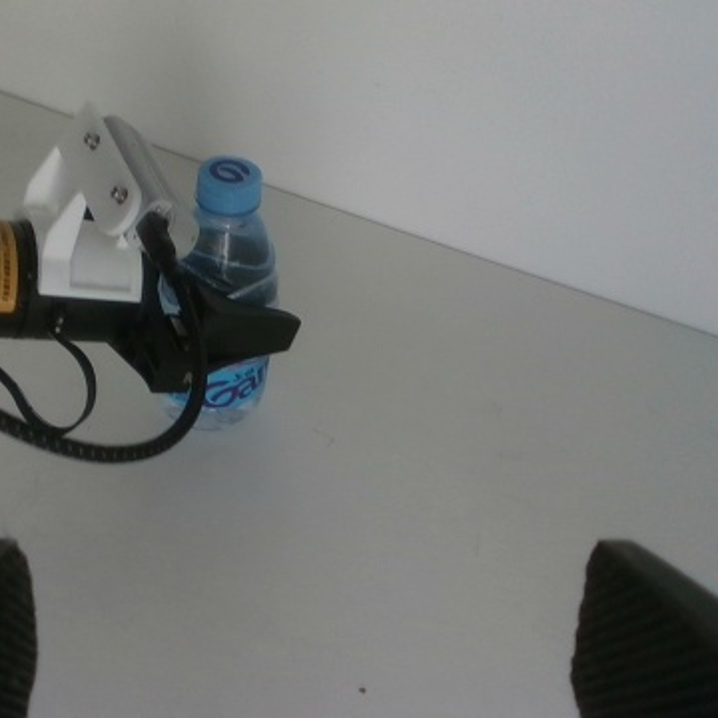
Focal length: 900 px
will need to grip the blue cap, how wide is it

32 mm

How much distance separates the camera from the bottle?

460 mm

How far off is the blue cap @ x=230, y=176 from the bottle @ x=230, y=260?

42 mm

